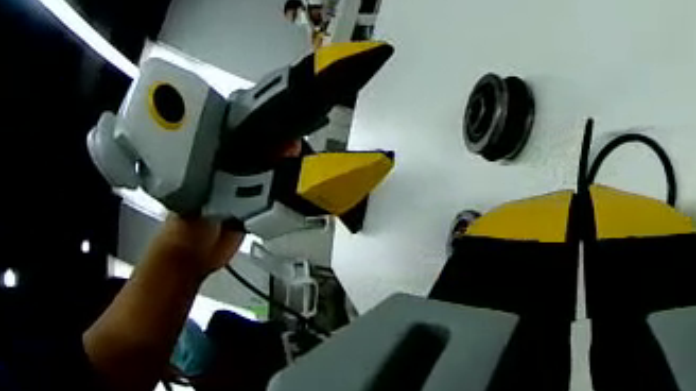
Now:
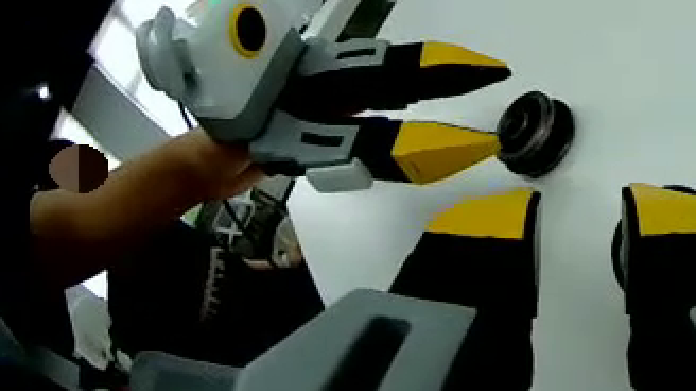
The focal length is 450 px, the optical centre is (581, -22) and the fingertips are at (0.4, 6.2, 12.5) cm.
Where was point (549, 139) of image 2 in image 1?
[508, 117]
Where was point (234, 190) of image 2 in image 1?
[224, 259]
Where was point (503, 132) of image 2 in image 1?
[467, 123]
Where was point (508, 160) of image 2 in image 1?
[478, 150]
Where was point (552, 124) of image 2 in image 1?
[508, 101]
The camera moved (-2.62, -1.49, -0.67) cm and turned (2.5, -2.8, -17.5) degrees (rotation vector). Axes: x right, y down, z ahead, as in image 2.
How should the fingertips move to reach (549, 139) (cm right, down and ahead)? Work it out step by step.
Match in image 1: (508, 117)
Lens distortion: small
Without the rotation = (508, 117) rotated by (-2.5, 2.8, 17.5) degrees = (488, 112)
Shift in x = 488 - 549 = -61 px
Pixels from centre = 488 - 581 = -93 px
Depth = (focal length · move right - pixels from centre · move ahead) / shift = (450 · (-2.62) - (-93) · (-0.67)) / (-61) = (-1179 - 62.31) / (-61) = -1241.31 / (-61) = 20.3 cm
Right of the camera ≈ -1.5 cm
Down from the camera ≈ 7.6 cm
Offset = (right, down, depth) - fingertips = (-1.5, 7.6, 20.3) - (0.4, 6.2, 12.5) = (-1.9, 1.4, 7.8) cm
Between the fingers? no
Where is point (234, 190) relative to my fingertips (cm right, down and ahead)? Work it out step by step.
Match in image 1: (224, 259)
Lens distortion: too large to triangulate
Depth ≈ 18.5 cm
Right of the camera ≈ -20.6 cm
Down from the camera ≈ 12.5 cm
Offset = (right, down, depth) - fingertips = (-20.6, 12.5, 18.5) - (0.4, 6.2, 12.5) = (-21.0, 6.3, 6.0) cm
Between the fingers? no
